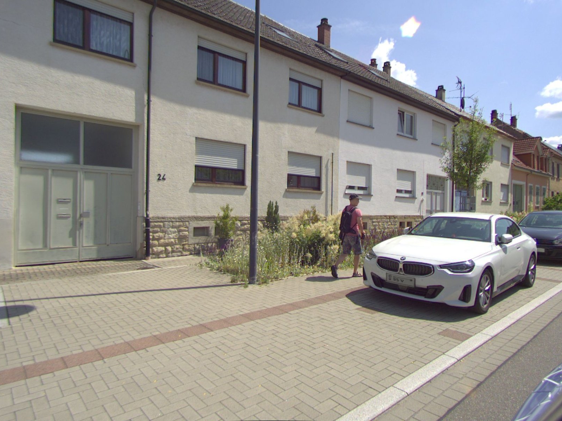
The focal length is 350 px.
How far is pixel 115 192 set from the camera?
9.01 metres

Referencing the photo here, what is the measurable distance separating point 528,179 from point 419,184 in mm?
17919

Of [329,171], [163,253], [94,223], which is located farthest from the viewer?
[329,171]

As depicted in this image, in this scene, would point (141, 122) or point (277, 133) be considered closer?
point (141, 122)

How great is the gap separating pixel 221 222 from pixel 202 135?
2.57 m

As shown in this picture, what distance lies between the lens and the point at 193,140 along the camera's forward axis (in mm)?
10099

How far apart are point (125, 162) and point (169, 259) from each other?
108 inches

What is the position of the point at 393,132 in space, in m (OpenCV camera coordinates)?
(5.38, -3.58, 16.71)

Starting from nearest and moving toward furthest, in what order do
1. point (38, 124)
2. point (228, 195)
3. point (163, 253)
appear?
1. point (38, 124)
2. point (163, 253)
3. point (228, 195)

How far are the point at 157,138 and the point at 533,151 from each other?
1313 inches

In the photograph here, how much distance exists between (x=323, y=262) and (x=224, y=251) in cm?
250

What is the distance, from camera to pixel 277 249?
8.11m

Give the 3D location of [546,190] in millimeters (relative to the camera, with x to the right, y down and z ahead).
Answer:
(25132, -1816, 33523)

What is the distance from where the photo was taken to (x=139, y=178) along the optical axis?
9270 millimetres

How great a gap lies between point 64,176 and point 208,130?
4003mm

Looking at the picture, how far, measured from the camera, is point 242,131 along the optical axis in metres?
11.2

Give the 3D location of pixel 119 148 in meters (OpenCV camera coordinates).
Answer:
(-4.91, -1.83, 10.53)

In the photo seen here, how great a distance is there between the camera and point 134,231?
30.5 ft

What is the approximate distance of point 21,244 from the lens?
7731 mm

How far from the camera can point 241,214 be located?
11.2 metres

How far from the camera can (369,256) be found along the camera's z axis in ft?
19.5

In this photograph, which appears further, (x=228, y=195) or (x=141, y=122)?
(x=228, y=195)

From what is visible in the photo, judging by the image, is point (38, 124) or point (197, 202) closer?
point (38, 124)
